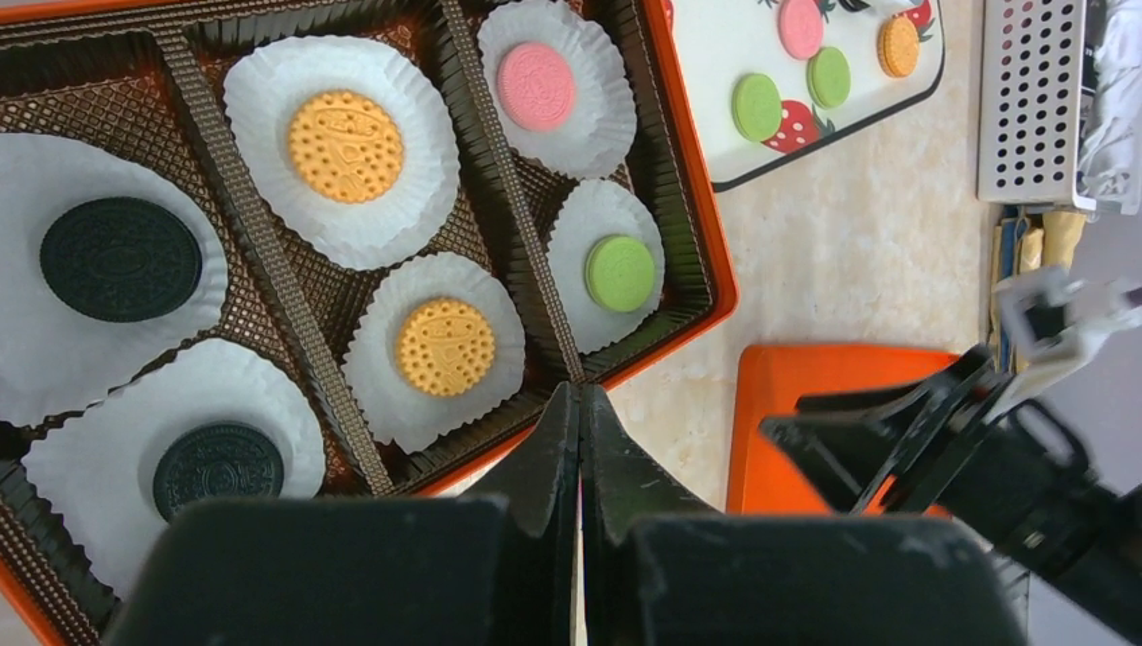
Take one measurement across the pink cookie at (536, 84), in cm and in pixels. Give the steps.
Real span ≈ 4.6 cm
Opposite edges: (536, 43), (536, 131)
Span in the image = 131 - 43 = 88 px
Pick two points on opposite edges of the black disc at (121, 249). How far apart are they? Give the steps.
Real span ≈ 4.6 cm
Opposite edges: (121, 198), (121, 322)
Span in the image = 322 - 198 = 124 px
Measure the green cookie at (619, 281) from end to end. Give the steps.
Real span ≈ 4.4 cm
Opposite edges: (619, 236), (619, 311)
Span in the image = 311 - 236 = 75 px
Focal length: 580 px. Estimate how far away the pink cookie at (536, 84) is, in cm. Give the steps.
Depth = focal length * real span / span in the image = 580 * 4.6 / 88 = 30.3 cm
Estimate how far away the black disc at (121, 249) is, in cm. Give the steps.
Depth = focal length * real span / span in the image = 580 * 4.6 / 124 = 21.5 cm
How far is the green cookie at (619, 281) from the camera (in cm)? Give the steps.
Depth = focal length * real span / span in the image = 580 * 4.4 / 75 = 34.0 cm
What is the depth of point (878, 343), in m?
0.520
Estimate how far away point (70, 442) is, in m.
0.203
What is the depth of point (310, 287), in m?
0.255
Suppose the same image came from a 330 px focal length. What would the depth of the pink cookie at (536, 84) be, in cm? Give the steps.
Depth = focal length * real span / span in the image = 330 * 4.6 / 88 = 17.2 cm
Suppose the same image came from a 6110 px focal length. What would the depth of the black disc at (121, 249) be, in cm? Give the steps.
Depth = focal length * real span / span in the image = 6110 * 4.6 / 124 = 226.7 cm
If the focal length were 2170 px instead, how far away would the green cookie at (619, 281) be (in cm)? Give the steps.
Depth = focal length * real span / span in the image = 2170 * 4.4 / 75 = 127.3 cm
